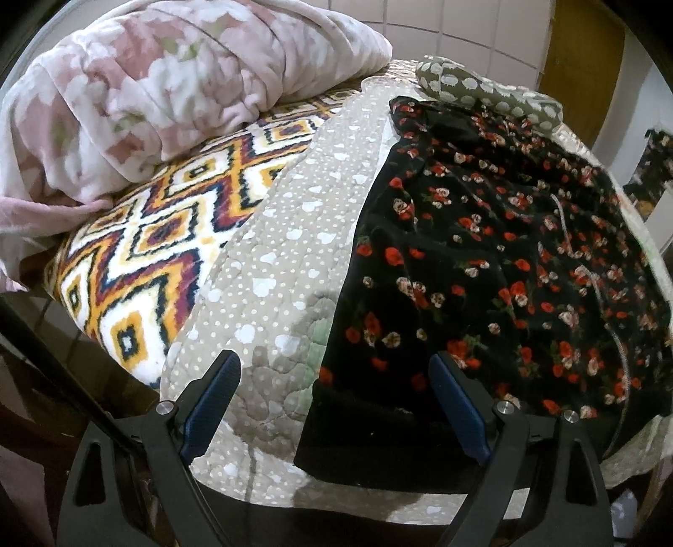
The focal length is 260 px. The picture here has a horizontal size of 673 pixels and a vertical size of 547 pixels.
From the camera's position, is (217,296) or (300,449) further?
(217,296)

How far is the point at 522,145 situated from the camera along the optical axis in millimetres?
257

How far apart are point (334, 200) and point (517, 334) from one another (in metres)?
0.20

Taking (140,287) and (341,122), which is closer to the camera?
(140,287)

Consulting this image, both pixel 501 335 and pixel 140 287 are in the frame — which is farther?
pixel 140 287

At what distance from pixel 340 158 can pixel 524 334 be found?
0.862ft

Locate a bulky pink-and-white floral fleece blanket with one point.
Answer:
[168, 84]

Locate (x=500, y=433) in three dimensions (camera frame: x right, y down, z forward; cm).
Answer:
(5.1, 4.7, 5.7)

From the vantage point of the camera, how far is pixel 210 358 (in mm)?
145

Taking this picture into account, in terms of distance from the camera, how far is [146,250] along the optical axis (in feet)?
0.68

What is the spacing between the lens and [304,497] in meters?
0.11

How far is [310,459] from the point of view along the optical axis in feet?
0.39

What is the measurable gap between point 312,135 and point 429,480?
409mm

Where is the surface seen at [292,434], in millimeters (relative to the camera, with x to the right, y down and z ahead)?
(-24, 88, 130)

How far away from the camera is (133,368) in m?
0.15

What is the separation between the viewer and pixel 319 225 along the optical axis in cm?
21.9

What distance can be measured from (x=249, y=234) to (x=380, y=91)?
1.746ft

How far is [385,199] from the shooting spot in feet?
0.66
